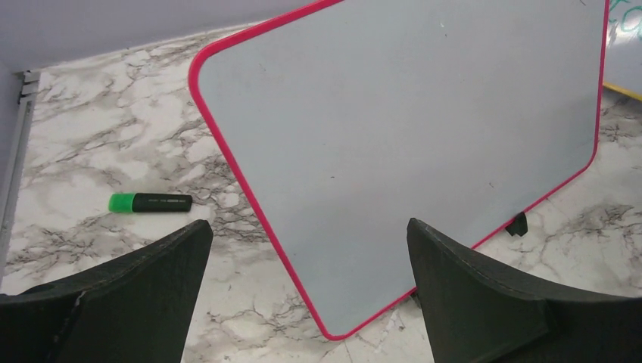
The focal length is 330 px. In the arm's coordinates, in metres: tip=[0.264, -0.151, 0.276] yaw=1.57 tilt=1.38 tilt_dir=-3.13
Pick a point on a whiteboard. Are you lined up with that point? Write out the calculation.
Whiteboard: pixel (400, 110)
Going straight down, the gripper lands at: (319, 300)
Error right in the picture ≈ 0.070 m
Error up in the picture ≈ 0.132 m
Picture right, in the arm's axes = (cos(yaw), sin(yaw)) = (cos(1.57), sin(1.57)) = (0.001, 1.000)
Picture up, in the arm's axes = (-sin(yaw), cos(yaw)) = (-1.000, 0.001)
Move = error right · picture right + error up · picture up = 0.070 · (0.001, 1.000) + 0.132 · (-1.000, 0.001) = (-0.132, 0.070) m
New position = tip + move = (0.264, -0.151) + (-0.132, 0.070) = (0.132, -0.081) m
Length of the move = √((-0.132)² + 0.070²) = 0.149 m
Lined up (within 0.02 m)? 0.149 ≥ 0.02, so no
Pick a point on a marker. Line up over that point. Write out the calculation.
Marker: pixel (126, 202)
Going straight down, the gripper lands at: (319, 300)
Error right in the picture ≈ -0.256 m
Error up in the picture ≈ 0.134 m
Picture right, in the arm's axes = (cos(yaw), sin(yaw)) = (cos(1.57), sin(1.57)) = (0.001, 1.000)
Picture up, in the arm's axes = (-sin(yaw), cos(yaw)) = (-1.000, 0.001)
Move = error right · picture right + error up · picture up = -0.256 · (0.001, 1.000) + 0.134 · (-1.000, 0.001) = (-0.134, -0.256) m
New position = tip + move = (0.264, -0.151) + (-0.134, -0.256) = (0.130, -0.407) m
Length of the move = √((-0.134)² + (-0.256)²) = 0.289 m
Lined up to begin with (within 0.02 m)? 0.289 ≥ 0.02, so no
